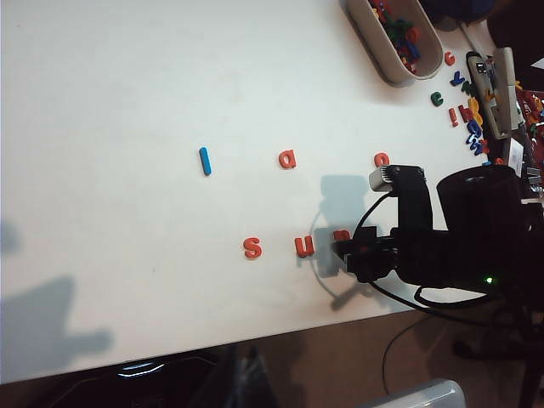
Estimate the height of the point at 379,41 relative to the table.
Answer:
Its height is 3.1 cm.
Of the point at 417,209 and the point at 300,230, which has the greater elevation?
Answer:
It's the point at 417,209.
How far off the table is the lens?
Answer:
The camera is at 41.1 cm.
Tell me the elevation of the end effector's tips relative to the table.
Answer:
The drop is 31.8 cm.
